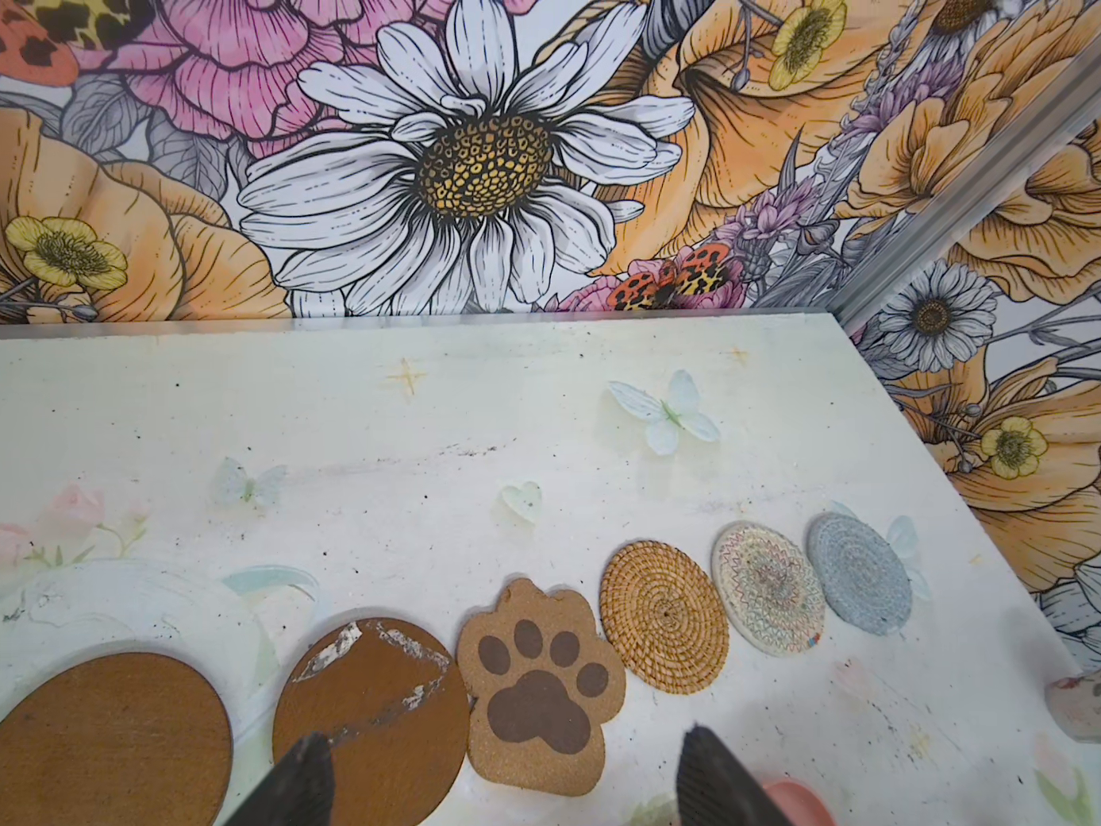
How far off is the plain brown disc seen at (382,696) from whoever took this picture? (Unit: inches)
The plain brown disc seen at (382,696) sits about 12.3 inches away.
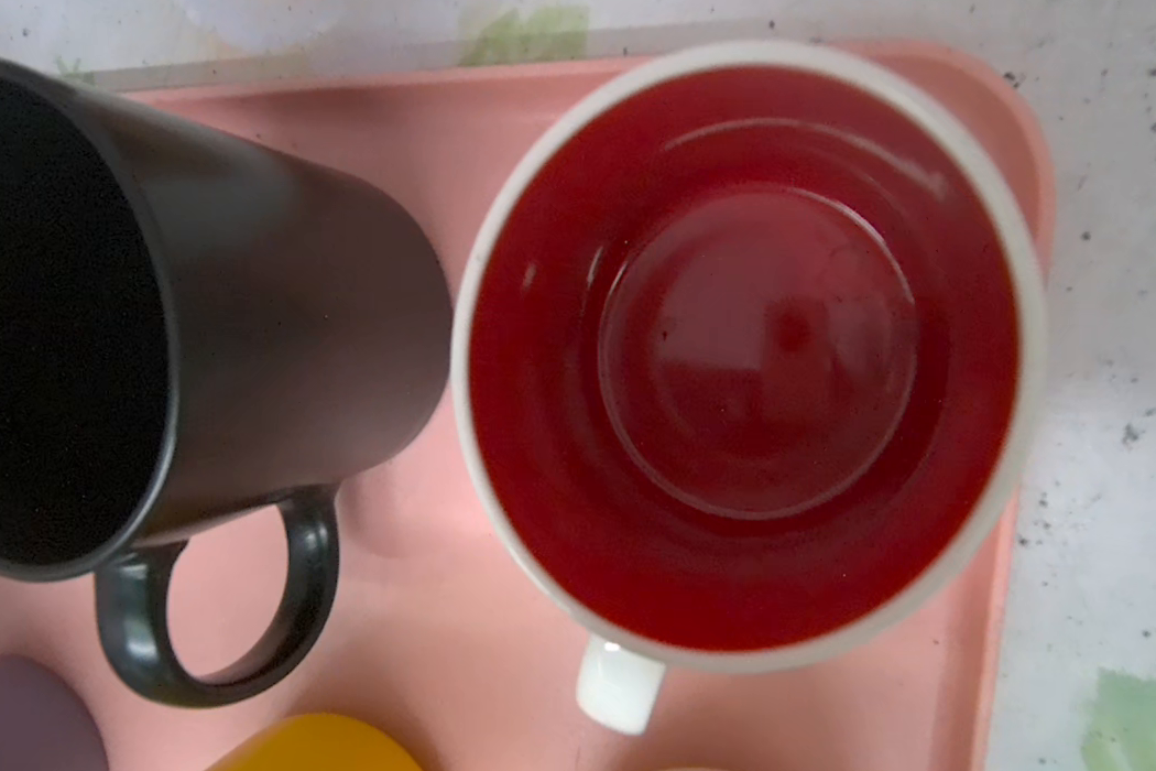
How far off is the red cup from whoever took this picture? (Unit: inches)
The red cup sits about 6.7 inches away.
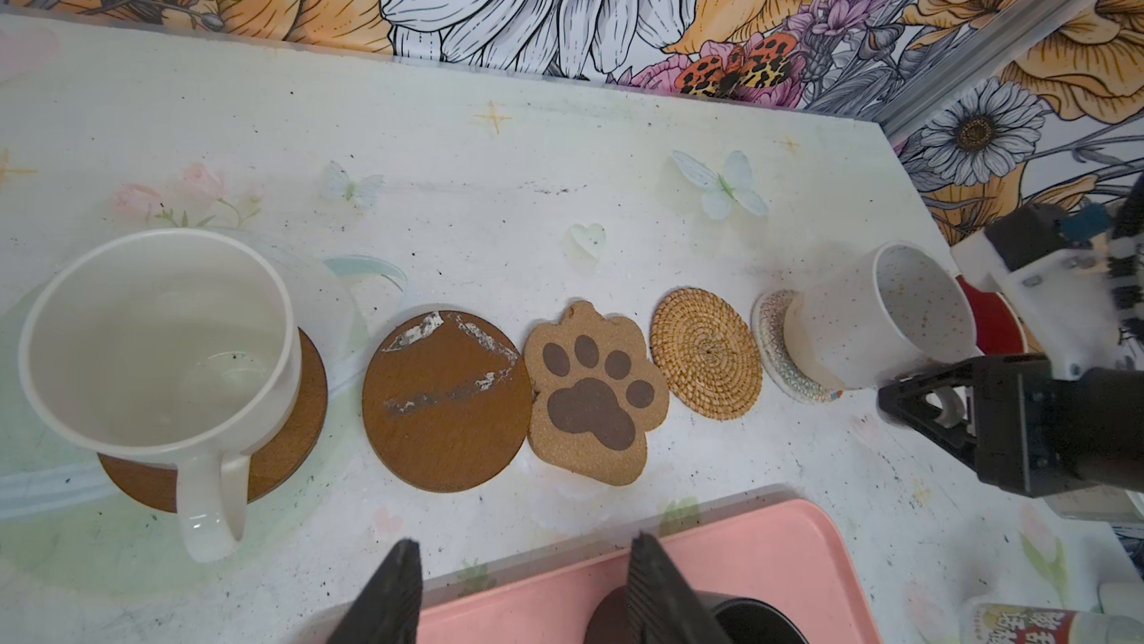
How far off is the speckled cup from whoever took this picture? (Unit: inches)
The speckled cup sits about 12.4 inches away.
